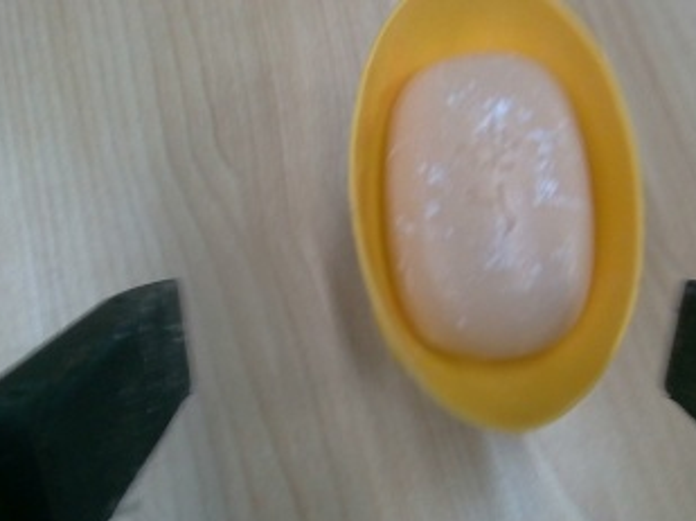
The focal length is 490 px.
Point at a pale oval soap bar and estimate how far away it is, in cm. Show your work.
Pixel: (487, 179)
Edges: (479, 55), (498, 356)
Apparent span = √((498 − 479)² + (356 − 55)²) = 302 px
Real span ≈ 8.7 cm
Distance = focal length × real span ÷ apparent span = 490 × 8.7 ÷ 302 = 14.1 cm
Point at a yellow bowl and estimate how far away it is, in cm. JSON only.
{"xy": [507, 395], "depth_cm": 12.8}
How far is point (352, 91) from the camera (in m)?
0.19
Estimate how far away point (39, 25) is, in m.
0.20
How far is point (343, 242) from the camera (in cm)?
17.8
